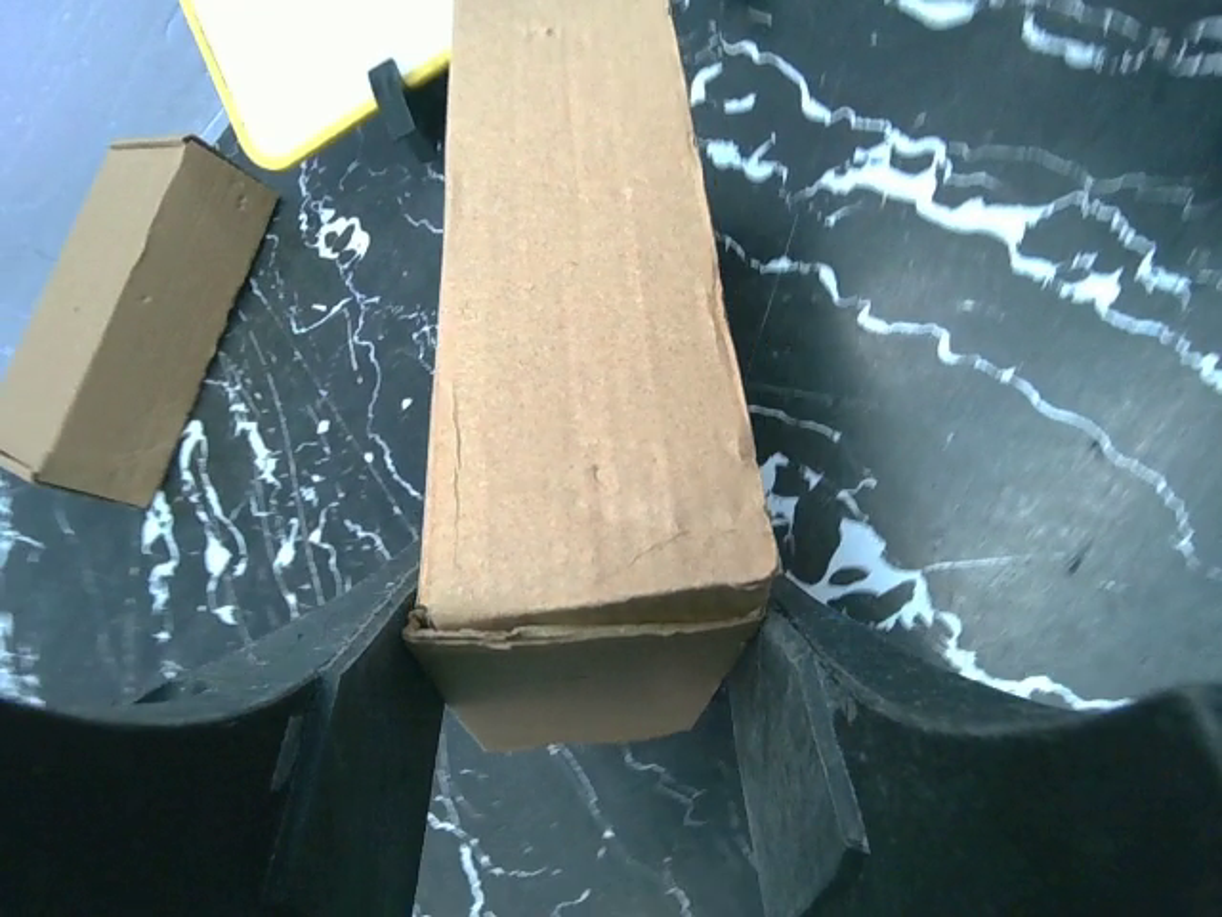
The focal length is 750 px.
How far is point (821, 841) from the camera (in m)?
0.080
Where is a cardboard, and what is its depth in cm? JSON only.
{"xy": [600, 554], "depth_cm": 10.2}
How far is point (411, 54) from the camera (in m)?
0.312
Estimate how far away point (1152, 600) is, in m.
0.160
